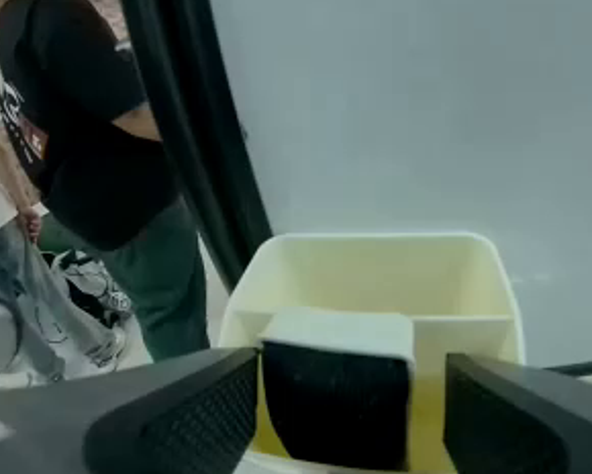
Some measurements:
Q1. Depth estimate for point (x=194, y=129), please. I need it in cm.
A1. 13.2

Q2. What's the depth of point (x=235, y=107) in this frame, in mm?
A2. 131

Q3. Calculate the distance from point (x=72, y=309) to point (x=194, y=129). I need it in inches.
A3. 61.5

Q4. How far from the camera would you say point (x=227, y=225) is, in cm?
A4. 15.8

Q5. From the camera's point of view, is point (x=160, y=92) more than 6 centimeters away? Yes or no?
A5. Yes

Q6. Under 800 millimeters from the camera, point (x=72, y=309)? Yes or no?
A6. No

